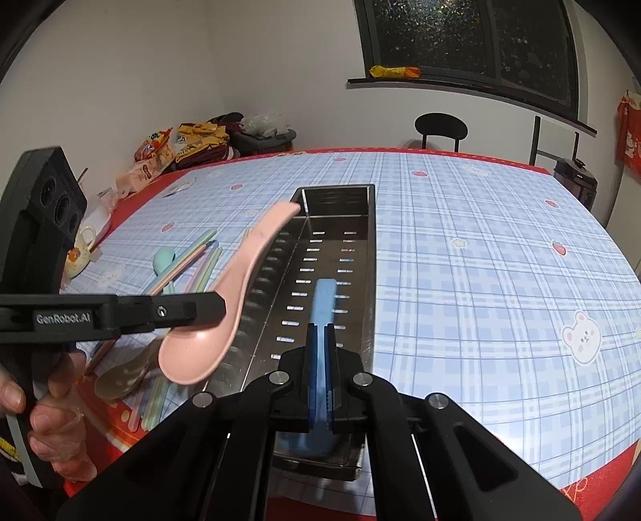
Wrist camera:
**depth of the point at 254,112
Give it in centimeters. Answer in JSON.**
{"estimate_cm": 117.3}

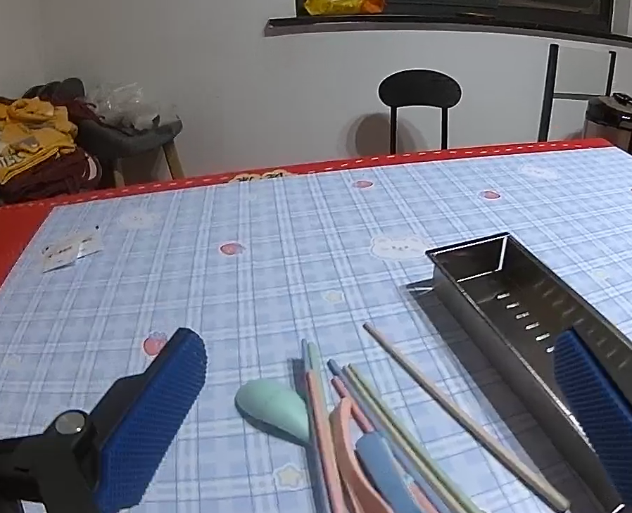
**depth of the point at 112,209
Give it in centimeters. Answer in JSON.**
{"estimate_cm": 59.6}

